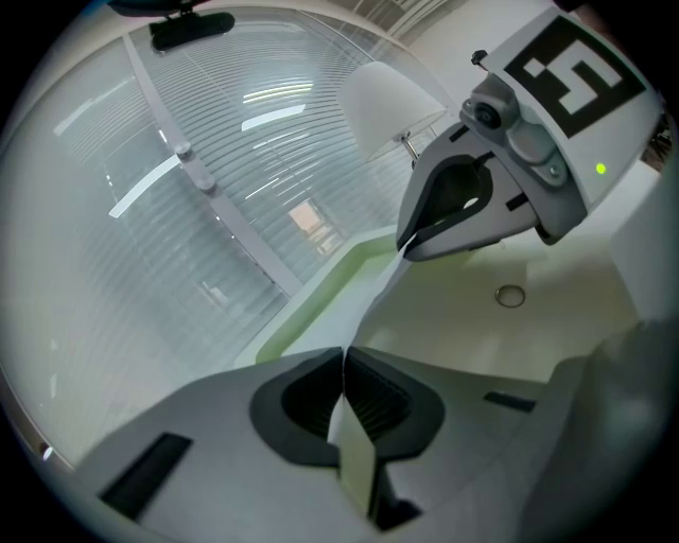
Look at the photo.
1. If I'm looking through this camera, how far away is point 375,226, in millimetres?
Approx. 419 mm
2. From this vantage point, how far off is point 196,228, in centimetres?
Approx. 22.3 cm
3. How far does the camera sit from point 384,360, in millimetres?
Approx. 87 mm
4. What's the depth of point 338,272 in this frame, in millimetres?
Approx. 266 mm
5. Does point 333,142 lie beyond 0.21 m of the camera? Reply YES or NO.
YES
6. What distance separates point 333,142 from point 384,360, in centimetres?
Approx. 48.7 cm
